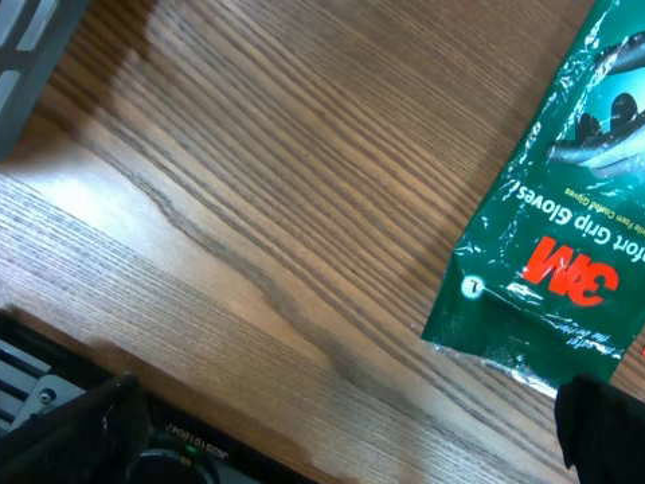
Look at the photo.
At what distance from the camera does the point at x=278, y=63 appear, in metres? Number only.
0.242
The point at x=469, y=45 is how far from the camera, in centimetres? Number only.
23.4
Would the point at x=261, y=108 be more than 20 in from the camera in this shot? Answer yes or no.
no
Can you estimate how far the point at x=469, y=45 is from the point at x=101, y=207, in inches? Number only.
9.1
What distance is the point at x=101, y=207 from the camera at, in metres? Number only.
0.269
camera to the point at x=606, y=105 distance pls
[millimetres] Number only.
223
